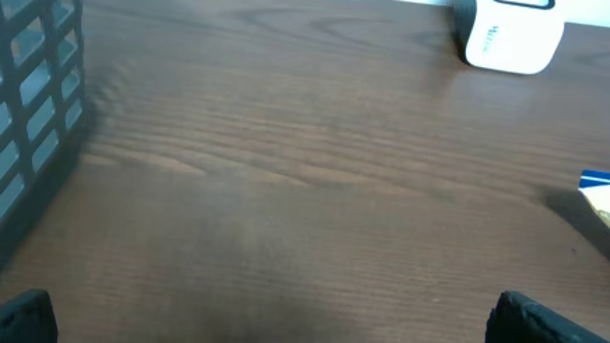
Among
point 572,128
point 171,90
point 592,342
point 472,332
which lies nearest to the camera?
point 592,342

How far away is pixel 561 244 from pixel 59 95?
0.335m

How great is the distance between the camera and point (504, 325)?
9.3 centimetres

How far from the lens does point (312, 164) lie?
337 millimetres

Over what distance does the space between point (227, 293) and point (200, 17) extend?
1.065 feet

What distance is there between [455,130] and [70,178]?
0.999 feet

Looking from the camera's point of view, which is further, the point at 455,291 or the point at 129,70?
the point at 129,70

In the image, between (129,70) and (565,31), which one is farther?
(565,31)

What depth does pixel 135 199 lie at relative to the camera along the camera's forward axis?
0.936 feet

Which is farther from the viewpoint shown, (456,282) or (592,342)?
(456,282)

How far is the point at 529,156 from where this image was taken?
389 millimetres

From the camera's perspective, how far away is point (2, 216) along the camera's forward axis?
0.219 meters

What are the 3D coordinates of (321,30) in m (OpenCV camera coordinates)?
(0.016, -0.153, 0.489)

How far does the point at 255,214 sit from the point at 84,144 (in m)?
0.134

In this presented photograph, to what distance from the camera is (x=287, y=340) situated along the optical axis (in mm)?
238

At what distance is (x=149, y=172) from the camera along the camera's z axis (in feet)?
0.994

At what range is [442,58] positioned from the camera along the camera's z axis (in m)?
0.487

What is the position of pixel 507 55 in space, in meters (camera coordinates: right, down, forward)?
(0.203, -0.118, 0.472)

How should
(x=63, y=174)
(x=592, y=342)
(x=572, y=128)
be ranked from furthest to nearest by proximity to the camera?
(x=572, y=128) → (x=63, y=174) → (x=592, y=342)

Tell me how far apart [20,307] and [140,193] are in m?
0.210

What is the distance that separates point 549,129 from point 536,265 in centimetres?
16.7

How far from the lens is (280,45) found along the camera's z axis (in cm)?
45.4

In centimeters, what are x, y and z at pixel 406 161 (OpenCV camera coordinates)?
(7.7, -0.8, 35.7)
